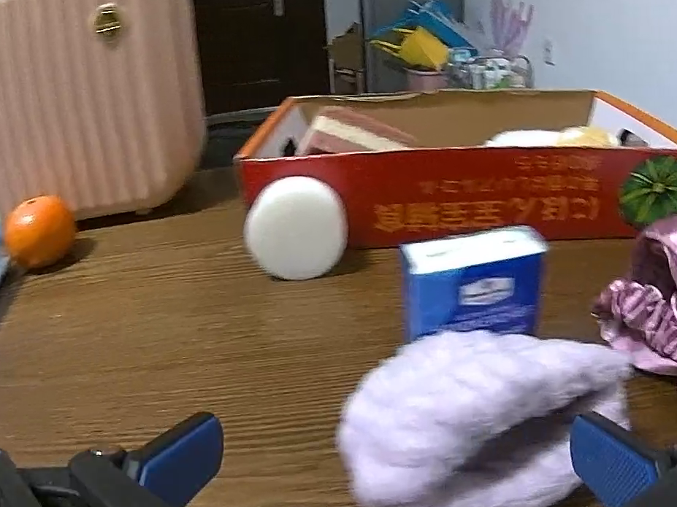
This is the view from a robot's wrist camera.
Thinking about the blue carton located at (475,292), would the red cardboard box located at (475,212) need to go farther away from the camera or closer to the camera to end up in the same spot?
=> closer
To get the white round sponge over to the blue carton located at (475,292), would it have to go right or left in the image?
=> right
Left or right: which way does the fluffy lilac headband travel to reach the white round sponge in this shot?
=> left
Tell me the move, in the camera's own directions (left/right, up/down, forward/back), that brings the red cardboard box located at (475,212) to where the white round sponge located at (296,227) is. Give it in inches.
=> 4.5 to the left; 0.5 down; 1.5 back
Toward the blue carton located at (475,292), does the red cardboard box located at (475,212) need to move up or down in the image?
=> down
To get to the red cardboard box located at (475,212), what vertical direction in the photo does the fluffy lilac headband need to move in?
=> up
Is the white round sponge too big across to fit between gripper fingers set to 1.3 inches?
=> yes
With respect to the white round sponge, where is the fluffy lilac headband in depth from the camera: closer or farther?
=> closer
